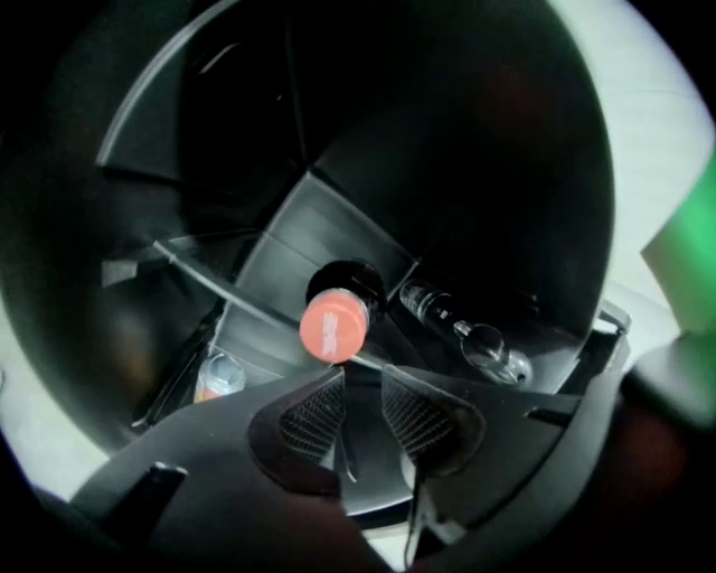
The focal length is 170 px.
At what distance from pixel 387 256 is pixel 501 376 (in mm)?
284

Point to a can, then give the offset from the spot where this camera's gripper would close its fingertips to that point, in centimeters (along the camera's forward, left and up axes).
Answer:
(218, 375), offset (5.4, 18.8, -6.1)

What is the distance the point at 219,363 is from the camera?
0.178 metres

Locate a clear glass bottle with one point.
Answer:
(470, 330)

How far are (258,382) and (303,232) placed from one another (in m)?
0.388

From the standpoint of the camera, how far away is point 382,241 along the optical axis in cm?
34.0

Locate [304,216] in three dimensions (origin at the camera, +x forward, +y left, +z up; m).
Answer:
(0.293, 0.102, 0.129)

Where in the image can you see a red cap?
(333, 326)

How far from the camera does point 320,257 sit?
1.057 ft

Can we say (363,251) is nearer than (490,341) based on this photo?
No

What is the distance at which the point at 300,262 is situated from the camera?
12.38 inches

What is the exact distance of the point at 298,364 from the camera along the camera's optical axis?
0.386 meters

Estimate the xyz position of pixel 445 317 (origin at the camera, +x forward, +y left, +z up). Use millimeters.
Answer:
(189, -104, -38)

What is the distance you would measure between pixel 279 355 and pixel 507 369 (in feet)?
1.394

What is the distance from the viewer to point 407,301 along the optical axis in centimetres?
26.6

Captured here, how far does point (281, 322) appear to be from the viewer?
0.101 m

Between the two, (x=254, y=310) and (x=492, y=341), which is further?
(x=492, y=341)

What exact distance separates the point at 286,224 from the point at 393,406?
315 millimetres

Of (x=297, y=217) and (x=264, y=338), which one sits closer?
(x=297, y=217)

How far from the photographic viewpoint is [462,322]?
0.167m
